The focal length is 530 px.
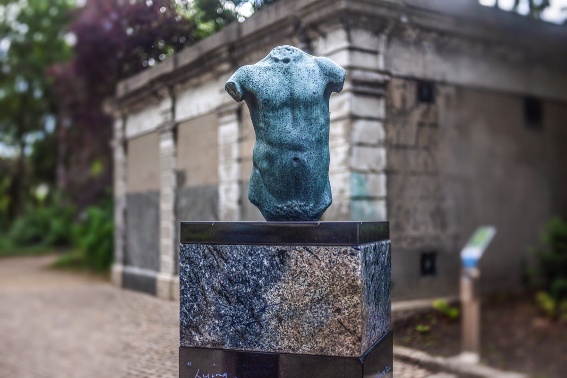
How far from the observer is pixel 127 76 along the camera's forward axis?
359 inches

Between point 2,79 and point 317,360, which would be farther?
point 2,79

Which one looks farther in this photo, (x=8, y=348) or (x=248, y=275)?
(x=8, y=348)

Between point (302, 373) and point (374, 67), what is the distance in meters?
3.94

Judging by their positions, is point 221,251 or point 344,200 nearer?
point 221,251

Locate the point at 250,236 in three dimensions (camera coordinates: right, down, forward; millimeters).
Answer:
(-193, 272, 3059)

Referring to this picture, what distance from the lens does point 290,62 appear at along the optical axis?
3.39m

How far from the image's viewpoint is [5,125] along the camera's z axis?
2408 cm

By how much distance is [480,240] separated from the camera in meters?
5.91

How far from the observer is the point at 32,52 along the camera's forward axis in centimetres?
2262

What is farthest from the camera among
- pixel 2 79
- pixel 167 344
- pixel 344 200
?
pixel 2 79

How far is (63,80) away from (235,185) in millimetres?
11690

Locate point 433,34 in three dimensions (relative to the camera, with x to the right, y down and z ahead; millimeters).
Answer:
(1817, -1869, 6375)

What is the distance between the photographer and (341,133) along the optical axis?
588cm

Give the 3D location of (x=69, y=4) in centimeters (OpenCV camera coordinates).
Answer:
(-894, -769, 2202)

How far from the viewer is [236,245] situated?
3.07 m

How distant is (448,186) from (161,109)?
16.4ft

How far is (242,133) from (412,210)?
2574mm

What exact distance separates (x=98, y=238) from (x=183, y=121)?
623 cm

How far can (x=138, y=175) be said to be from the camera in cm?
1033

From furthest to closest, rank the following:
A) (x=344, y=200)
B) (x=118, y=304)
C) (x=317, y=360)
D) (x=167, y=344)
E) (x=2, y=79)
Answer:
1. (x=2, y=79)
2. (x=118, y=304)
3. (x=344, y=200)
4. (x=167, y=344)
5. (x=317, y=360)

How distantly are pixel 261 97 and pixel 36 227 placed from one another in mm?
21268

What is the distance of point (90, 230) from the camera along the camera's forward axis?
14648 mm
